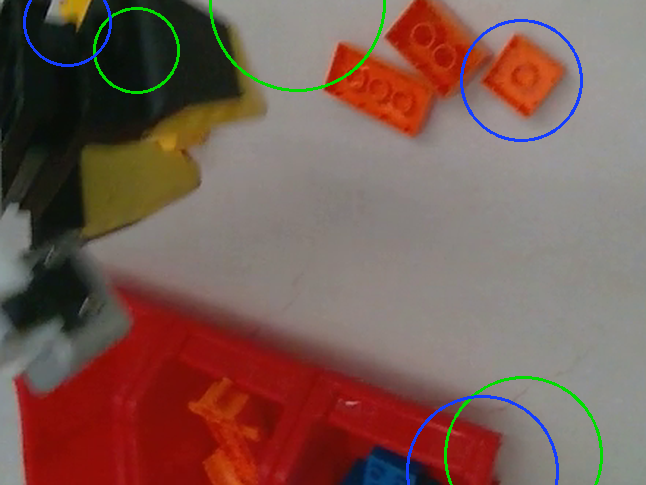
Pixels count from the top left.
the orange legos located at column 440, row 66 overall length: 5cm
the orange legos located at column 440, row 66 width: 3cm
